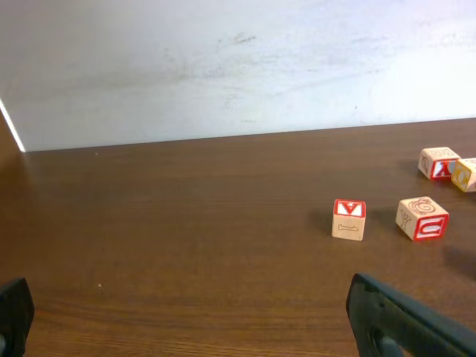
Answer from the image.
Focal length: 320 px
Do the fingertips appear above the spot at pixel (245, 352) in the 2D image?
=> yes
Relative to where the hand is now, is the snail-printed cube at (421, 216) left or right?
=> right
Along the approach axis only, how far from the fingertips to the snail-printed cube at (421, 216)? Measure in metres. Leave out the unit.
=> 0.191
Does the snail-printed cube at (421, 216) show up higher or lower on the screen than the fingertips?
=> higher
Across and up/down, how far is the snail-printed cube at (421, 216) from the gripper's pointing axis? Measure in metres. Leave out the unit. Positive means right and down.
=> 0.223, 0.096
